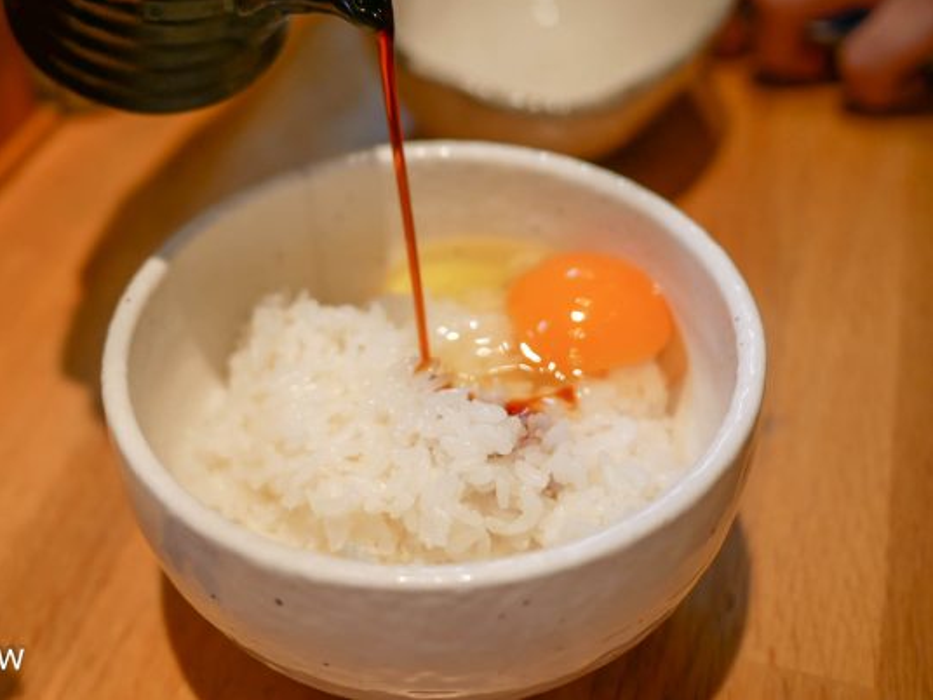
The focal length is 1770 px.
1. Looking at the picture, what's the actual width of the white ceramic bowl seen at x=427, y=603? Use a full sentence.
The physical width of the white ceramic bowl seen at x=427, y=603 comes out to 5.1 inches.
2. camera to the bowl rim seen at x=463, y=570 distance pls
Use a full sentence.
The range from the camera to the bowl rim seen at x=463, y=570 is 12.8 inches.
3. Longest visible extent of the bowl rim seen at x=463, y=570? Use a full sentence.
The true length of the bowl rim seen at x=463, y=570, not its pixel size, is 5.0 inches.
4. Next: the white ceramic bowl seen at x=427, y=603 or the white rice seen at x=413, y=448, which is closer to the camera? Use a full sentence.
Looking at the white ceramic bowl seen at x=427, y=603 and the white rice seen at x=413, y=448, the camera sits closer to the white ceramic bowl.
5. What depth does the camera see the white bowl in background seen at x=550, y=11 at? Use a full sentence.
From the look of it, the white bowl in background seen at x=550, y=11 is 23.0 inches from the camera.
